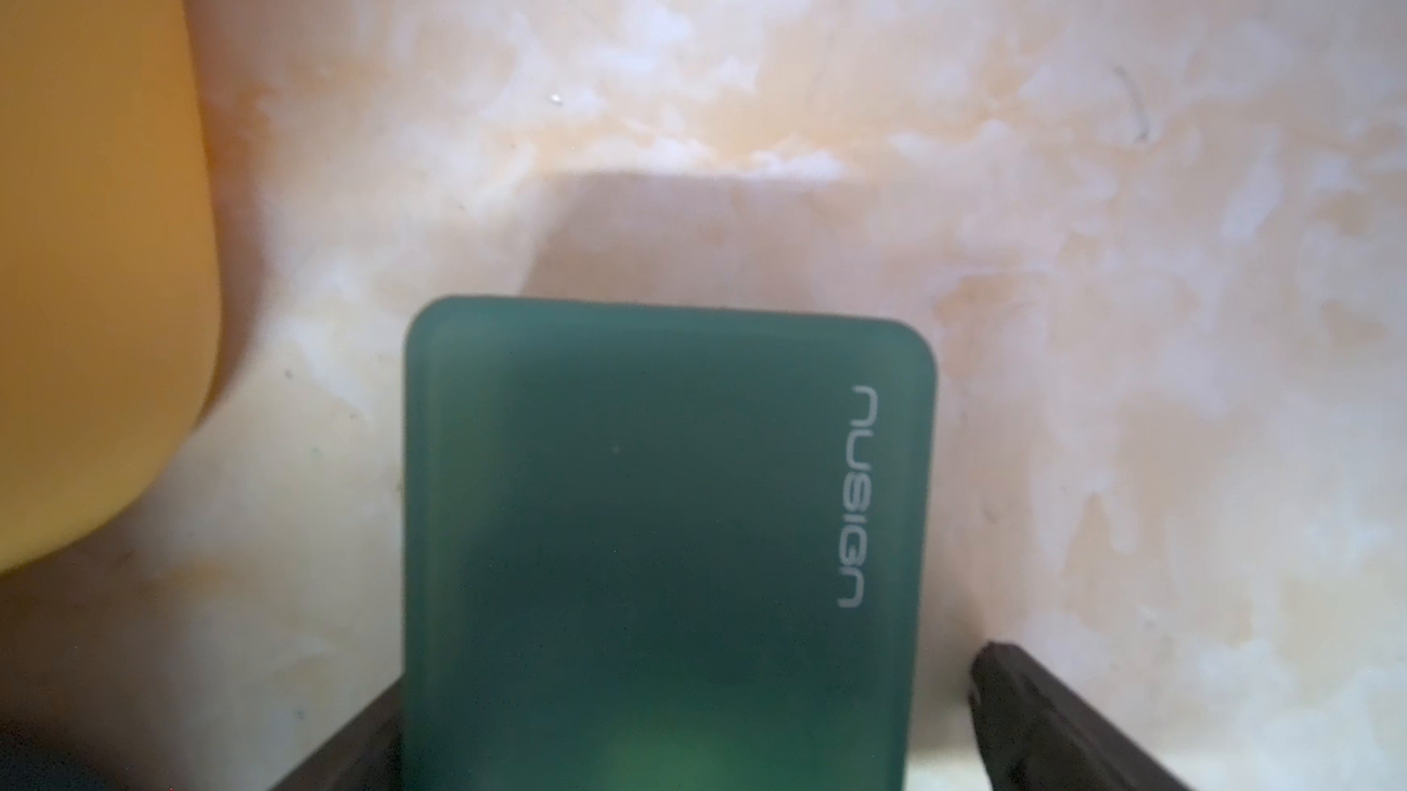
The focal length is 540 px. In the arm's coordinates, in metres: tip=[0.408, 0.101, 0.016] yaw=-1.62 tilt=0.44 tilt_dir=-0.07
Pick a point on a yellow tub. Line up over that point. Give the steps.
Yellow tub: pixel (77, 295)
Where the gripper would land: (718, 684)
Gap right in the image ≈ -0.075 m
Gap up in the image ≈ 0.060 m
Image right, in the arm's axes = (cos(yaw), sin(yaw)) = (cos(-1.62), sin(-1.62)) = (-0.049, -0.999)
Image up, in the arm's axes = (-sin(yaw), cos(yaw)) = (0.999, -0.049)
Move = gap right × image right + gap up × image up = -0.075 × (-0.049, -0.999) + 0.060 × (0.999, -0.049) = (0.064, 0.072) m
New position = tip + move = (0.408, 0.101) + (0.064, 0.072) = (0.472, 0.173) m
Length of the move = √(0.064² + 0.072²) = 0.096 m
Lined up before the move (within 0.02 m)? 0.096 ≥ 0.02, so no
